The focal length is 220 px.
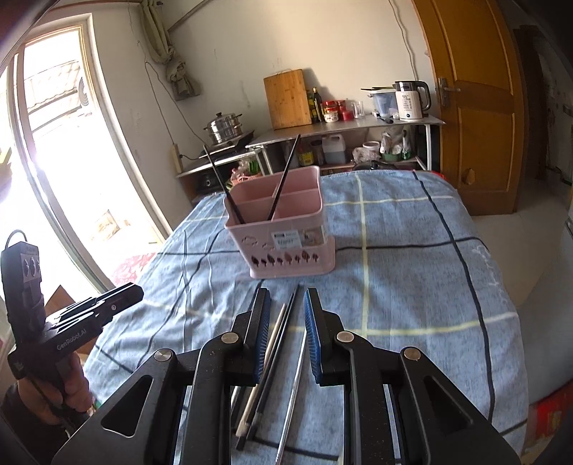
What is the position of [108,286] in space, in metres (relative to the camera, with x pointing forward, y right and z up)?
(1.041, -1.119, -0.292)

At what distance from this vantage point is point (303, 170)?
343 mm

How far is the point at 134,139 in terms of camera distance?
1.13 meters

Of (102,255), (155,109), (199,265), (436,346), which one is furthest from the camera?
(102,255)

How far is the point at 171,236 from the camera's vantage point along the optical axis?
0.61m

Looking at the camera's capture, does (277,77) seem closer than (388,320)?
No

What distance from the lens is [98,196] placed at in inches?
100.07

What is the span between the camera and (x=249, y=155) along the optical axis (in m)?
1.29

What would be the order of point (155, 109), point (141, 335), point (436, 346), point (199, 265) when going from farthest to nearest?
point (155, 109) > point (199, 265) > point (141, 335) > point (436, 346)

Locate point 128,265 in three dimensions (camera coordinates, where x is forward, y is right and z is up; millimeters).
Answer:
(2071, -1813, -294)

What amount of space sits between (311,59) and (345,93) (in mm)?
364

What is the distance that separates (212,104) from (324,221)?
1.82 meters

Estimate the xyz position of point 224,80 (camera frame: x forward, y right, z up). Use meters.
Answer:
(1.402, -0.493, 1.305)

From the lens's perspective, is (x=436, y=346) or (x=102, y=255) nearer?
(x=436, y=346)

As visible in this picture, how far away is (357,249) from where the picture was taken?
0.36m

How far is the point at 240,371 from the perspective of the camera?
64 millimetres

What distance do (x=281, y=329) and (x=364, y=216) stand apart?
27.6 centimetres

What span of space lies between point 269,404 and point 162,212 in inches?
61.86

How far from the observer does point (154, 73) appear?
3.706 feet

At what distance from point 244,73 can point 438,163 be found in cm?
156.6

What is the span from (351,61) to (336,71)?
0.473ft

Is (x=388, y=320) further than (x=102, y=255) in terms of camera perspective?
No

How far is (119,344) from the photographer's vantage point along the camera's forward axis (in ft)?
1.03
